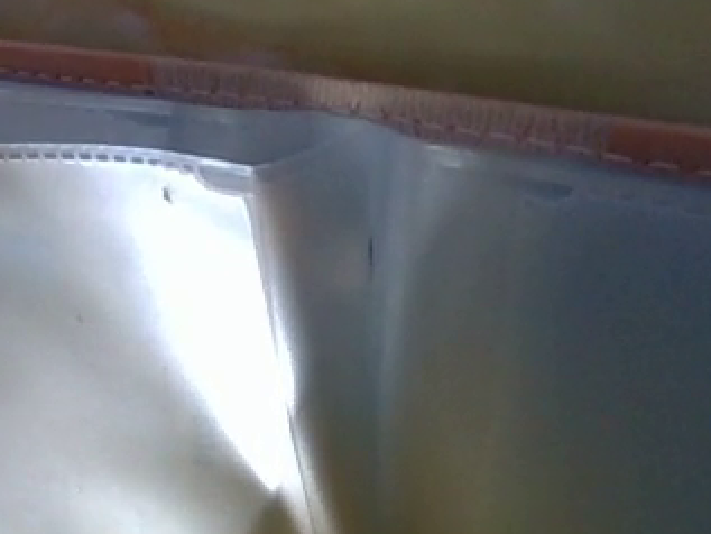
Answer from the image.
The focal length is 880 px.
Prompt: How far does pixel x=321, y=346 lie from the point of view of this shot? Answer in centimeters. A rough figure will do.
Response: 8 cm.

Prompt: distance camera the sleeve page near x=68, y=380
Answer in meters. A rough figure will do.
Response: 0.09 m.

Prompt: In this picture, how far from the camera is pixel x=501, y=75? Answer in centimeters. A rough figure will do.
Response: 7 cm.

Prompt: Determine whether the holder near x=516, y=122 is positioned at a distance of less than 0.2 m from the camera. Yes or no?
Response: Yes.

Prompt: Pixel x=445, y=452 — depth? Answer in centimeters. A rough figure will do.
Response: 8 cm.

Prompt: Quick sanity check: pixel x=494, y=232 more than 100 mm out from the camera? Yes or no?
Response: No.

